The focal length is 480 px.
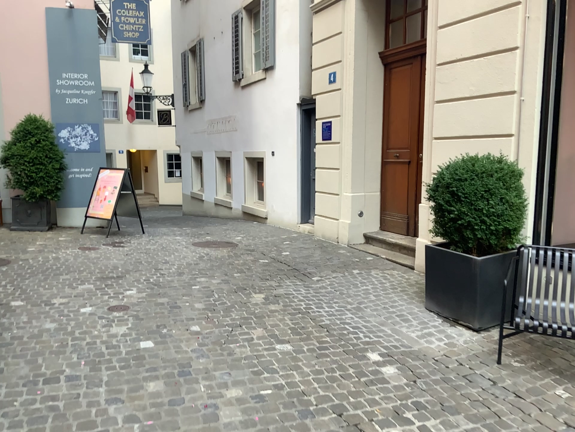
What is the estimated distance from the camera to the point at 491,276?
3814 millimetres

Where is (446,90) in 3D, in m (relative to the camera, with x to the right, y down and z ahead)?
(1.68, -1.29, 4.89)

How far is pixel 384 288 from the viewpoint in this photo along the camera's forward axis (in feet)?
16.0

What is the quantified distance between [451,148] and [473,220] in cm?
129

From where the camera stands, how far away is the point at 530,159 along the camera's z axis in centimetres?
416

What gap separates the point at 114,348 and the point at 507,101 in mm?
3844

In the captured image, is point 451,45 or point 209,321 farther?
point 451,45

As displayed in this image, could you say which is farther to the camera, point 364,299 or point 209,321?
point 364,299

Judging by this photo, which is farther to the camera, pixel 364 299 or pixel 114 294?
pixel 364 299

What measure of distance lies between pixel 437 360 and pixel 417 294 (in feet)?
4.72

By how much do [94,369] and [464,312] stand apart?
2868mm

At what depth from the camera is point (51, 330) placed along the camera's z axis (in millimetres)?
3330

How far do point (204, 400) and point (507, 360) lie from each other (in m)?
2.14

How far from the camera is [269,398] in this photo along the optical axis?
2660 millimetres

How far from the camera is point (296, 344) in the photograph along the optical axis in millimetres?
3408

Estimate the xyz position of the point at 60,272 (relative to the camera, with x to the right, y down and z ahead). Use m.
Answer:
(-2.22, 0.56, 4.79)

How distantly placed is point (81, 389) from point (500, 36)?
434 cm

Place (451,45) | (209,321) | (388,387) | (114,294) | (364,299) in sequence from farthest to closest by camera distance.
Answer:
(451,45)
(364,299)
(114,294)
(209,321)
(388,387)

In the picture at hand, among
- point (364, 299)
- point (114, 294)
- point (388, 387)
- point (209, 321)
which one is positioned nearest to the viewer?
point (388, 387)

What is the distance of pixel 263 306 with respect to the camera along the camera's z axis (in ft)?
13.7

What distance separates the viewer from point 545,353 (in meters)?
3.46

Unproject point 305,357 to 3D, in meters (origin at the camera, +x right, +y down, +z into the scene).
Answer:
(0.15, 0.95, 3.20)

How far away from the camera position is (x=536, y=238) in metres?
4.30
